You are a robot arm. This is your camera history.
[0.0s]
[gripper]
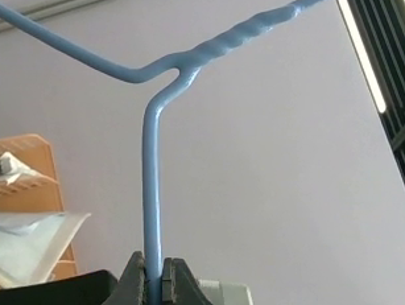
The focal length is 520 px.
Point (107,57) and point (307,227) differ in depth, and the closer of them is point (307,227).
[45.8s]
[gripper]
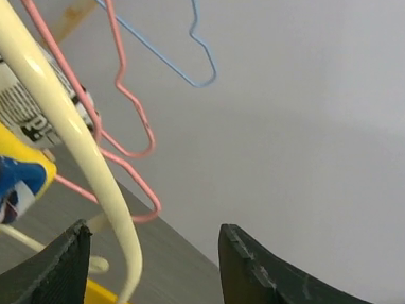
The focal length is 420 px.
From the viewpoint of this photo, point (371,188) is 716 mm away.
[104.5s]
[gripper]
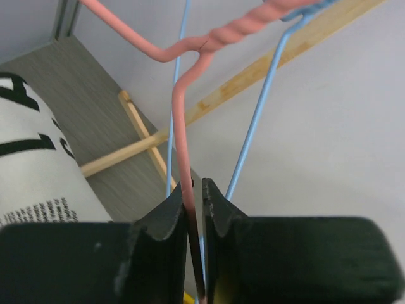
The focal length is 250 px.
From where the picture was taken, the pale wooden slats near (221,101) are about 387 mm away.
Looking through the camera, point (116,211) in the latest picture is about 504 mm away.
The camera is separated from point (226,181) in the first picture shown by 1026 mm.
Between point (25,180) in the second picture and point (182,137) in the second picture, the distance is 519 mm.
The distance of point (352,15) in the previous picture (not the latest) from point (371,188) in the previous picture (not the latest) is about 301 mm.
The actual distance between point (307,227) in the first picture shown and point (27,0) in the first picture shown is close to 767 mm.
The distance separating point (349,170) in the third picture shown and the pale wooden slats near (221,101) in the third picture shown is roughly 244 mm.
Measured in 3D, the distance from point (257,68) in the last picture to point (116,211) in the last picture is 382 mm.
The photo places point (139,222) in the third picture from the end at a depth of 1025 mm.
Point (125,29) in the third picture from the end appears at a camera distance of 1148 mm.
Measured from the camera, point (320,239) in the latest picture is 33 mm away.
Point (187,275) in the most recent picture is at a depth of 554 mm.
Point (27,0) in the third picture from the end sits 1142 mm from the camera.
